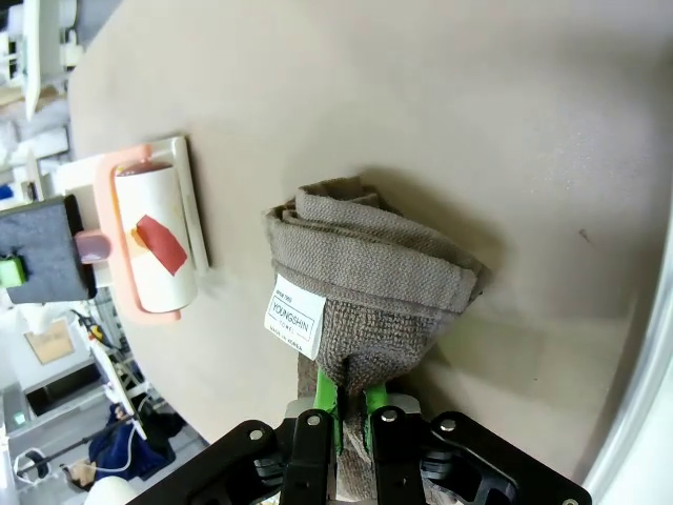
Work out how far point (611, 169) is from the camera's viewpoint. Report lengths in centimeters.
9.7 cm.
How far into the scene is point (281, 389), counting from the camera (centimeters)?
28.6 cm.
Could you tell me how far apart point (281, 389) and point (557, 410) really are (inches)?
8.2 in.
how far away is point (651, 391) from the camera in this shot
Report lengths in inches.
3.4 in.
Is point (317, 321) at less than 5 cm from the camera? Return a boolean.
False
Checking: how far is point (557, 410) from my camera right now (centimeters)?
13.4 cm.
